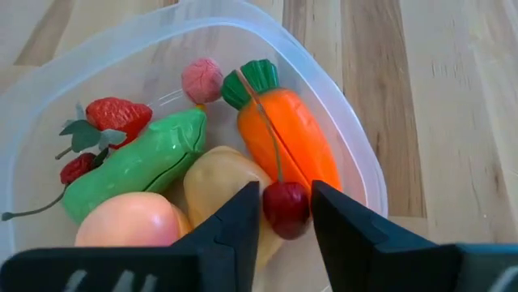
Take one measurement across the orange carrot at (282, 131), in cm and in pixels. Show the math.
Actual span ≈ 3.5 cm
Endpoints: (248, 150), (312, 116)
Apparent span = √((312 - 248)² + (150 - 116)²) = 72 px
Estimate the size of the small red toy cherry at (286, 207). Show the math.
Actual span ≈ 2.1 cm
Endpoints: (286, 182), (286, 238)
Apparent span = 238 - 182 = 56 px
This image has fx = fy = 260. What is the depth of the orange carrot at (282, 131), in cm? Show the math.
Distance = focal length · actual span / apparent span = 260 · 3.5 / 72 = 12.6 cm
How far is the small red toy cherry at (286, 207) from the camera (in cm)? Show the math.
Distance = focal length · actual span / apparent span = 260 · 2.1 / 56 = 9.8 cm
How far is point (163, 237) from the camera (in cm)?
11.3
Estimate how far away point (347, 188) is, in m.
0.151
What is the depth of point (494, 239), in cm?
13.7
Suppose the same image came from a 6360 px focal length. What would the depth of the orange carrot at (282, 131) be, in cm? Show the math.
Distance = focal length · actual span / apparent span = 6360 · 3.5 / 72 = 309.2 cm
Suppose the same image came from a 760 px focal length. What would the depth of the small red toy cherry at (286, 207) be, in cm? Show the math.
Distance = focal length · actual span / apparent span = 760 · 2.1 / 56 = 28.5 cm
